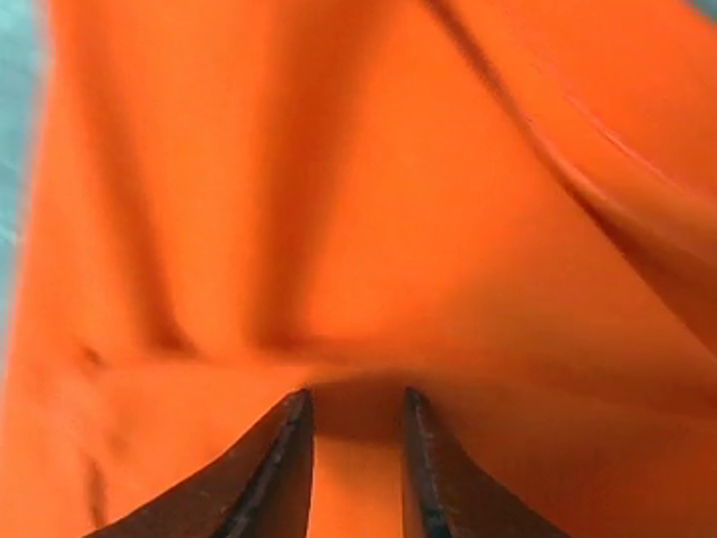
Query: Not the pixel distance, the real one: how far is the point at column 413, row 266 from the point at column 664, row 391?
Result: Close to 4.8cm.
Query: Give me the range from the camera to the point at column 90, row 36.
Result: 15.3cm.
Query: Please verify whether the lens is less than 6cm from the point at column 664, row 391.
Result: no
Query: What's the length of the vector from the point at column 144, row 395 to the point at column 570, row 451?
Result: approx 9.0cm
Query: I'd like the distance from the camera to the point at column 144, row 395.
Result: The point at column 144, row 395 sits about 16.9cm away.
